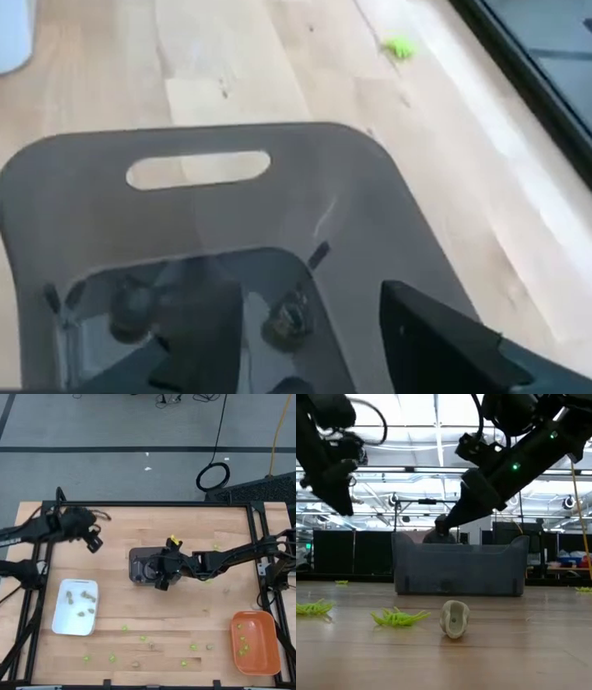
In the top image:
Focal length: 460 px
Give the depth of the grey tray near (x=204, y=212) relative to the camera. Use centimeters.
19.8 centimetres.
Is the grey tray near (x=204, y=212) to the gripper's left or to its right?
Left.
